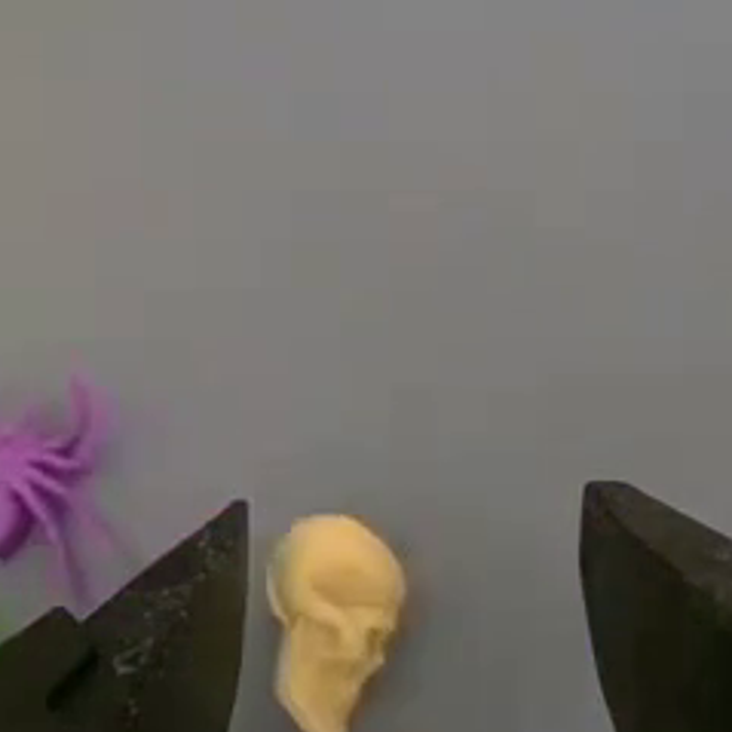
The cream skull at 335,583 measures 1.3 cm across.
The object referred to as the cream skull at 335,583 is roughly 2.2 cm long.
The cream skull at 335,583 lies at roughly 11.0 cm from the camera.
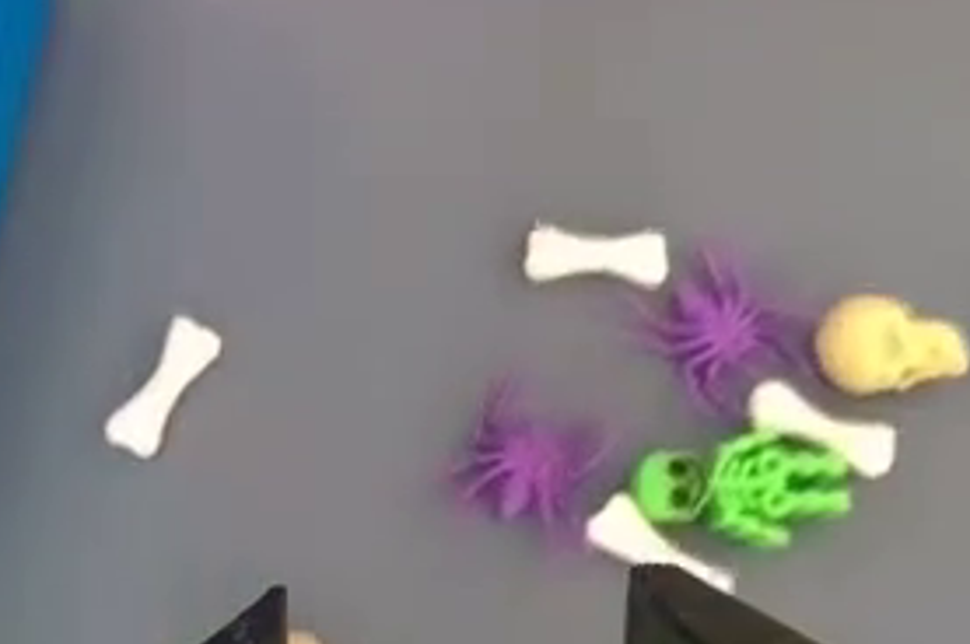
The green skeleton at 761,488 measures 1.8 cm across.
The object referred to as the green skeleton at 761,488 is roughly 3.4 cm long.
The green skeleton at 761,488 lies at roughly 18.4 cm from the camera.
